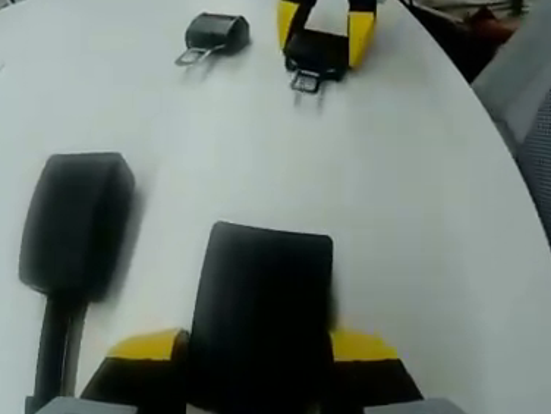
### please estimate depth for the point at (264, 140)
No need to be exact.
19 centimetres

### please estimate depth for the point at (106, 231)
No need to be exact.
14 centimetres

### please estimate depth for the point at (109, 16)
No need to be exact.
32 centimetres

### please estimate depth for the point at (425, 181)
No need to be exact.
18 centimetres

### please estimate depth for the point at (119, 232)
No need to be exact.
15 centimetres

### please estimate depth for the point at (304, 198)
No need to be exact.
17 centimetres

